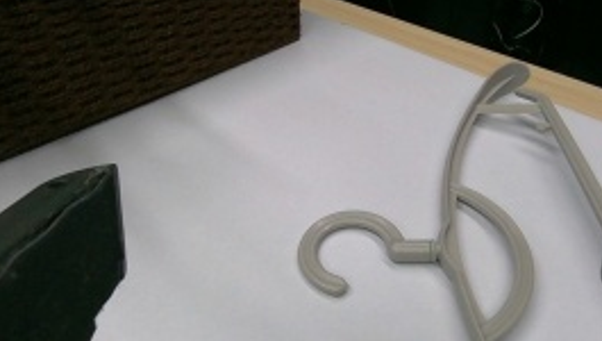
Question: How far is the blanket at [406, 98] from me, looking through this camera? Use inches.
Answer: Blanket not visible.

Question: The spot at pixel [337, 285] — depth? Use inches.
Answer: Roughly 11.2 in.

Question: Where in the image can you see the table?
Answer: [194, 203]

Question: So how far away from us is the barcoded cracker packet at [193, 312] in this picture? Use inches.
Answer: No barcoded cracker packet in this image.

